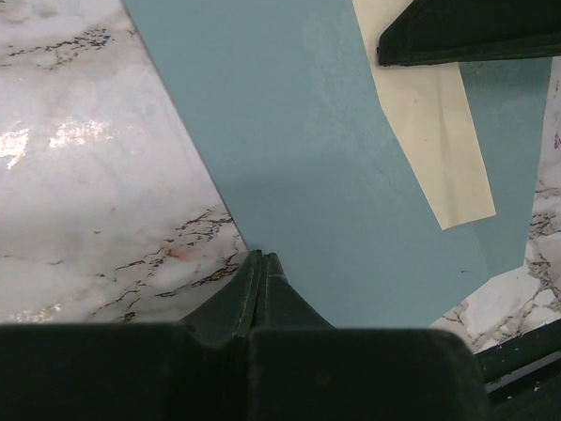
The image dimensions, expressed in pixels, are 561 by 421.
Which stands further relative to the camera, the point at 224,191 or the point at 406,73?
the point at 406,73

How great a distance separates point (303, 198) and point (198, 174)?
45 mm

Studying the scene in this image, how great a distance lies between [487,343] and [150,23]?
228 millimetres

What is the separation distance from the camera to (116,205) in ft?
0.436

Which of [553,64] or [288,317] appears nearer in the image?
[288,317]

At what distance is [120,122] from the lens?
13.2 cm

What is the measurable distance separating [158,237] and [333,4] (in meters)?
0.121

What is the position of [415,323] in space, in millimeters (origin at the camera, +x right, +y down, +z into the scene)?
(69, 58, 186)

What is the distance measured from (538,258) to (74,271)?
241mm

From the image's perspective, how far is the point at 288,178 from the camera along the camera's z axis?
0.510 ft

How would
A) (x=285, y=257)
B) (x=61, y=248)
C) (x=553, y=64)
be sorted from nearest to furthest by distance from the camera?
(x=61, y=248), (x=285, y=257), (x=553, y=64)

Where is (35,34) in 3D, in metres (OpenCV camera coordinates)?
(-0.081, -0.058, 0.121)

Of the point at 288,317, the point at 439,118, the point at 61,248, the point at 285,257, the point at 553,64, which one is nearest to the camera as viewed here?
the point at 288,317

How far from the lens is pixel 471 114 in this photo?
7.39 inches

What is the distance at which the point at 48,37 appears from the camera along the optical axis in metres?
0.122

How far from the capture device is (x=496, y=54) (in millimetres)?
137

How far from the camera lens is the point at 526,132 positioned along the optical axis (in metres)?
0.203

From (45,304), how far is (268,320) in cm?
9.3

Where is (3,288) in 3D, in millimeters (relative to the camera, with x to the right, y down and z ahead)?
(-94, 27, 122)

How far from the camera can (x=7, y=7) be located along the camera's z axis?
0.387ft

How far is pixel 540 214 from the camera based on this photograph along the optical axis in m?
0.212

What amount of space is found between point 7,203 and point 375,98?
0.493 ft

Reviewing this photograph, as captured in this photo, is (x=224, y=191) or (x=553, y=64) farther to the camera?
(x=553, y=64)
